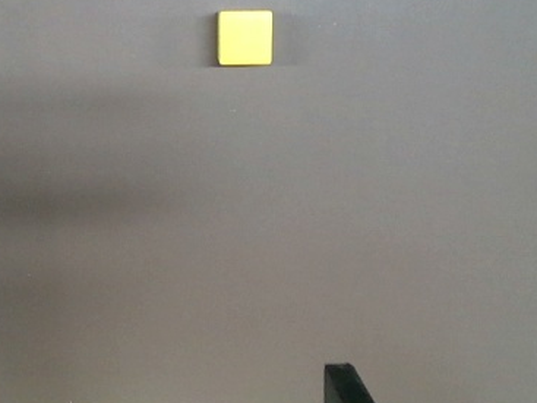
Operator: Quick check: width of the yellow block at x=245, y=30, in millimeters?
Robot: 52 millimeters
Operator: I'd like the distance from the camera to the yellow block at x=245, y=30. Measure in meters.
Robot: 0.55 meters
